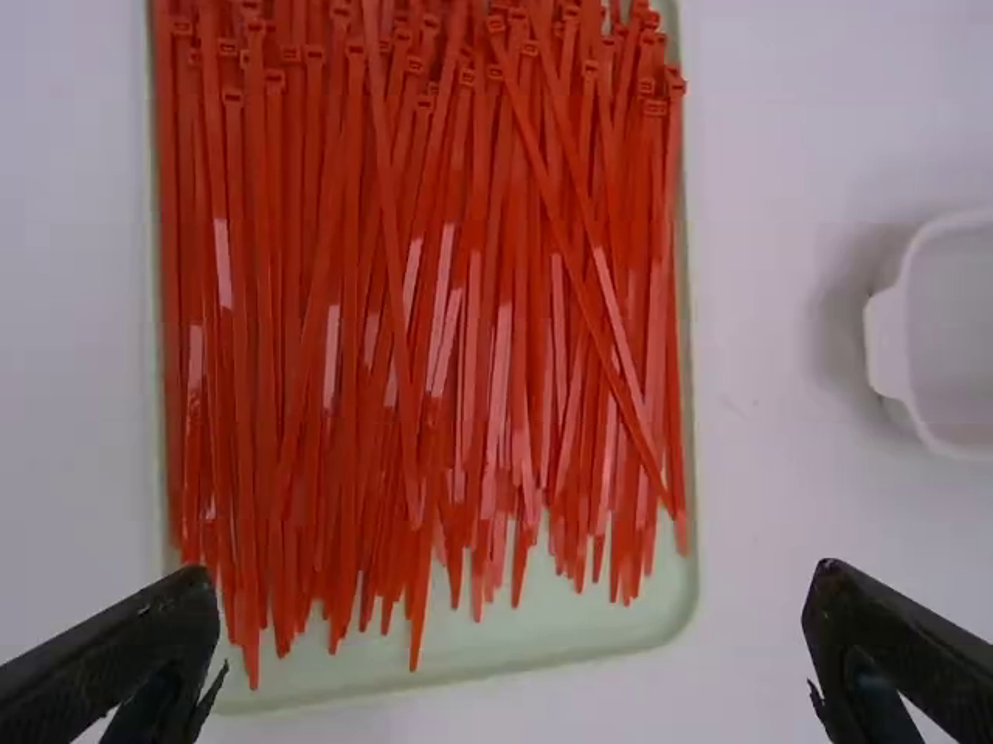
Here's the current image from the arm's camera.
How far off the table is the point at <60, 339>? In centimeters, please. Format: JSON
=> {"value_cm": 0.0}
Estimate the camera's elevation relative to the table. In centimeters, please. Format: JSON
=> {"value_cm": 30.1}
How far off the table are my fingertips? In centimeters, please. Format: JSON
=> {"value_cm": 21.0}
